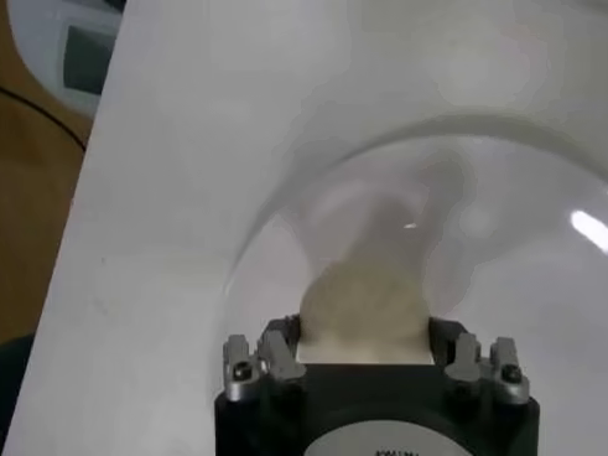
Which one is farther, camera-wise: the spot at x=219, y=338 or the baozi at x=368, y=291?
spot at x=219, y=338
The spot at x=261, y=175 is how far from the camera in cm?
29.5
how far apart the plate at x=587, y=298 and the baozi at x=368, y=291
(Unit: cm)
15.6
